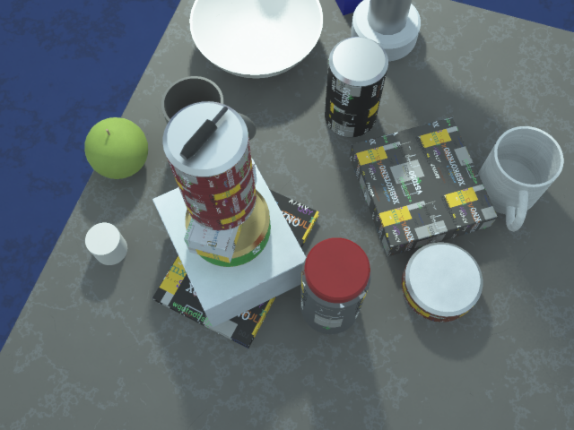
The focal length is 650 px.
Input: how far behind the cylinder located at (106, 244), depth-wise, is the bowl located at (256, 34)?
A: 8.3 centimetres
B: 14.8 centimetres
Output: B
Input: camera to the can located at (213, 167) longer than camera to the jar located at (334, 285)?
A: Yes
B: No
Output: B
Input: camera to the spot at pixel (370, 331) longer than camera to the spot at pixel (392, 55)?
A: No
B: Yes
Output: A
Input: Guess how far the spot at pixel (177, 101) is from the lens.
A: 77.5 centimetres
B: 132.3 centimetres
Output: A
